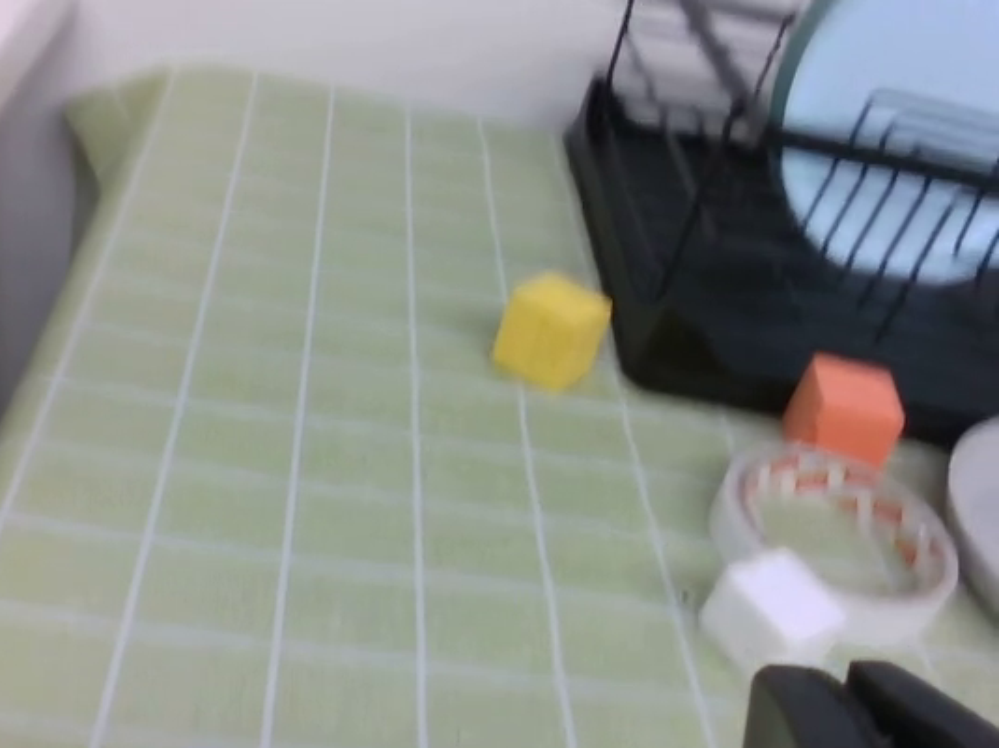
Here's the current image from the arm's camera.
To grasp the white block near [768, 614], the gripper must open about 4.6 centimeters.
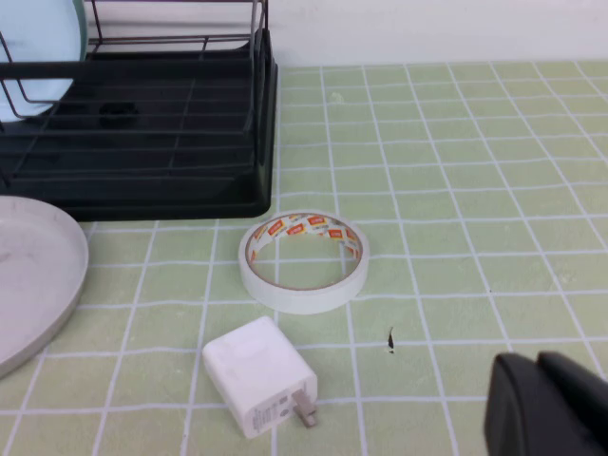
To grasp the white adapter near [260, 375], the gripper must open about 5.1 centimeters.
